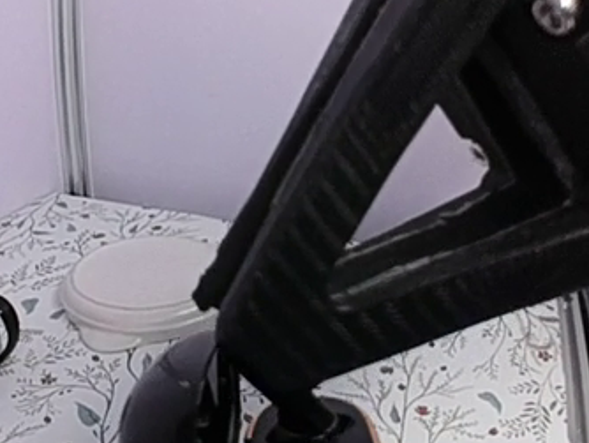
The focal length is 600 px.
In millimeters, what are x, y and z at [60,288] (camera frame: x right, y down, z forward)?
(-244, 69, 594)

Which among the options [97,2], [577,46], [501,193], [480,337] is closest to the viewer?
[577,46]

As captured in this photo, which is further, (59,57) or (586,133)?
(59,57)

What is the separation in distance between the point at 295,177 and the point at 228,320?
0.073 ft

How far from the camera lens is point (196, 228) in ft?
2.458

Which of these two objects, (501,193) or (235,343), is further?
(501,193)

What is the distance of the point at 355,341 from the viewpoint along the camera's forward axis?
0.085 m

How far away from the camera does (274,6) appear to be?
708 millimetres

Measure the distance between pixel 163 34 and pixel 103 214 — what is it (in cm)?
25.5

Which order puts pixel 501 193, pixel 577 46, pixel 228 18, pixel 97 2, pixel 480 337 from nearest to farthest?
pixel 577 46 → pixel 501 193 → pixel 480 337 → pixel 228 18 → pixel 97 2

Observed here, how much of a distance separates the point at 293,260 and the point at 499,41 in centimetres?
4.5

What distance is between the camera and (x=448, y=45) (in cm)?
7.4

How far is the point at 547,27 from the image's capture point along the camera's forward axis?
0.075 meters

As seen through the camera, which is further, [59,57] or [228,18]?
[59,57]

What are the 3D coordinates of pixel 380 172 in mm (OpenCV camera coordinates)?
(11, -7, 80)

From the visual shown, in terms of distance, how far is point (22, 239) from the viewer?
70.8cm

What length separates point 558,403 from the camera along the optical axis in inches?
17.29

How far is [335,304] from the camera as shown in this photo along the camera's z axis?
0.084 m

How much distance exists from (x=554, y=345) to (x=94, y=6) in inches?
28.82

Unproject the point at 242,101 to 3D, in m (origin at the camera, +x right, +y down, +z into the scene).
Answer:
(-0.068, -0.155, 0.767)

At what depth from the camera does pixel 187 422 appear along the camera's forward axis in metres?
0.082

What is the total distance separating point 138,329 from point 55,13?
0.531 m

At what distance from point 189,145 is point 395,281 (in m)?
0.757
